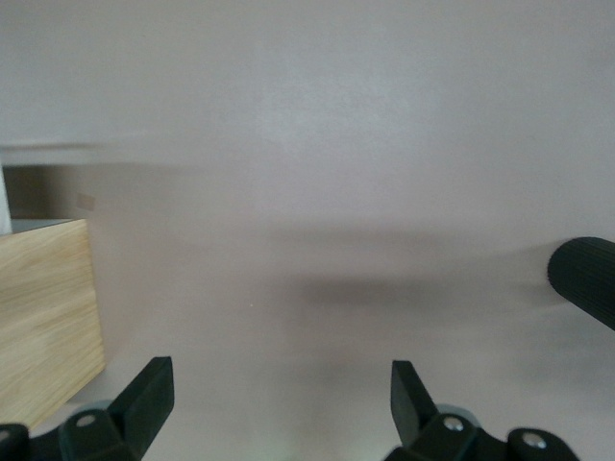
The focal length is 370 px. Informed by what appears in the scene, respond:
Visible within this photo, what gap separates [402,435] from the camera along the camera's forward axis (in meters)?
0.134

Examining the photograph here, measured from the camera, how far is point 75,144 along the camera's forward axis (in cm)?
55.6

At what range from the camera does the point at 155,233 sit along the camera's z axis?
1.877 ft

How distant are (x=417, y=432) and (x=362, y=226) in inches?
17.02

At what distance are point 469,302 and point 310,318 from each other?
23.8cm

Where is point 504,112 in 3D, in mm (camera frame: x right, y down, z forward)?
(259, -159, 492)

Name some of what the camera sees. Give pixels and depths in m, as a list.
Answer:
- cabinet (43, 317): 0.496 m

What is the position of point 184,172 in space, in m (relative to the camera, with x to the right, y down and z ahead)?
(-0.186, -0.088, 0.549)

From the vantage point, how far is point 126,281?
1.943 ft

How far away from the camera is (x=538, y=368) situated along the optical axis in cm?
55.7

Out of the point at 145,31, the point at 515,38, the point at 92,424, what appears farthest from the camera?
the point at 145,31

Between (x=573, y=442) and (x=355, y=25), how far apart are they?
701 mm

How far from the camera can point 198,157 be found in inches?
21.36

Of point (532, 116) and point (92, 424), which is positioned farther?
point (532, 116)

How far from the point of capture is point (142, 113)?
0.538m

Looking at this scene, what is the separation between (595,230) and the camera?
1.677 ft

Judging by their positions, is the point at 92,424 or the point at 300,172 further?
the point at 300,172

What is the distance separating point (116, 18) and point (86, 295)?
41.0 centimetres
